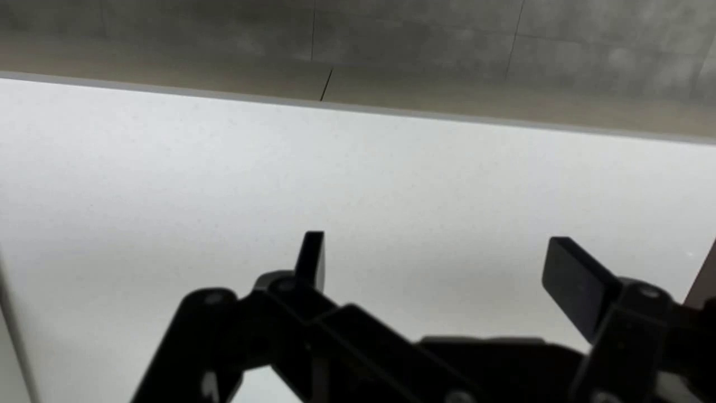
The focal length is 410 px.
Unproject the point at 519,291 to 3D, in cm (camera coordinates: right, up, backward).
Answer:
(20.5, -11.3, -52.9)

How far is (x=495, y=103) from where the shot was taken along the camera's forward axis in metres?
0.549

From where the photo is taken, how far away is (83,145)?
0.440 meters

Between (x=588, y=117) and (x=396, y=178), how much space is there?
26.4 centimetres

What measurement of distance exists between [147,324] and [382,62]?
2.523ft

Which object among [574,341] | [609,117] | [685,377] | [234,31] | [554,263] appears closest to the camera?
[685,377]

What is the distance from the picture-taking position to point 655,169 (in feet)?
1.516

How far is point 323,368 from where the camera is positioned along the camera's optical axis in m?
0.097

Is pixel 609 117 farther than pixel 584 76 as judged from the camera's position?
No

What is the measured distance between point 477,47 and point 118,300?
0.912 m

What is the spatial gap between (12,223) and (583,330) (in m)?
0.585

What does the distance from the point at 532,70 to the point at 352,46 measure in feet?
1.473

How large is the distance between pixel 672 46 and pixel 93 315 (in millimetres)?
1312

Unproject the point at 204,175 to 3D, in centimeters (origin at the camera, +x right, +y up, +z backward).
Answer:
(-17.3, 3.2, -45.5)

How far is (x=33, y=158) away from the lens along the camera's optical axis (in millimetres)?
445

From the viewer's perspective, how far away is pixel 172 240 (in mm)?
488

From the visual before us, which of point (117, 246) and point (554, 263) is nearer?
point (554, 263)

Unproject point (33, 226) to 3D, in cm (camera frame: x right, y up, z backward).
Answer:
(-38.0, -2.6, -47.8)

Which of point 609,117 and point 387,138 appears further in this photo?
point 609,117

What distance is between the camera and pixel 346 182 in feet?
1.511

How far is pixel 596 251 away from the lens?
50.6cm

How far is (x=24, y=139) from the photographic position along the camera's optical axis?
436 millimetres

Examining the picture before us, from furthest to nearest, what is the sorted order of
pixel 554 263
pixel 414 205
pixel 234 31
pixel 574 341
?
pixel 234 31 > pixel 574 341 > pixel 414 205 > pixel 554 263
